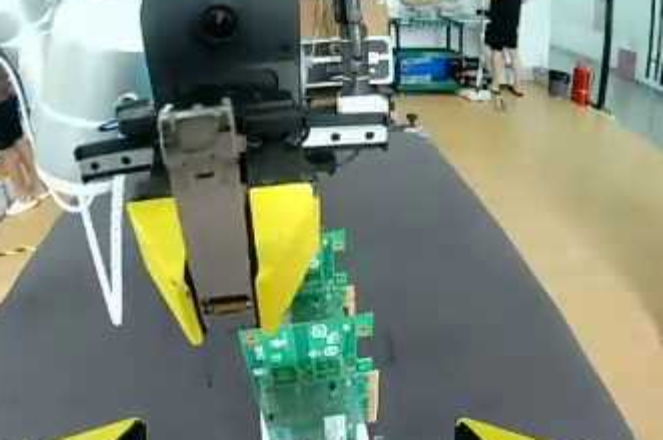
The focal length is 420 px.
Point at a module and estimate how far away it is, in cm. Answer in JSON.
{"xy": [207, 173], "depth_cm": 8.0}
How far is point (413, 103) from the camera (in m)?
3.33
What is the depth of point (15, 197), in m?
2.61
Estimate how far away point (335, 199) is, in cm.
59.5
